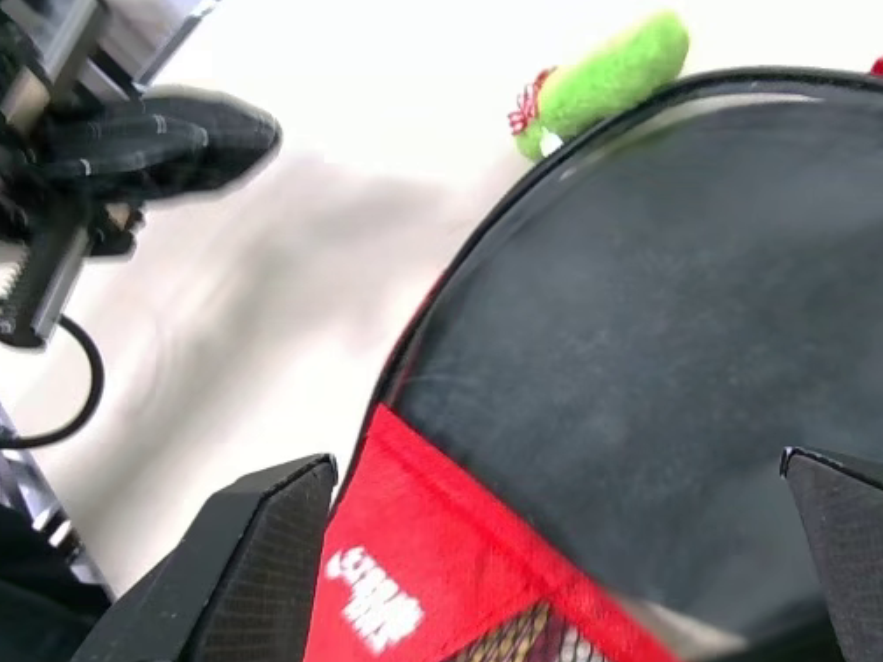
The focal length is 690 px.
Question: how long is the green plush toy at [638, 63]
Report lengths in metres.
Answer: 0.068 m

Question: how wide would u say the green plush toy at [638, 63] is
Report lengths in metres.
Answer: 0.020 m

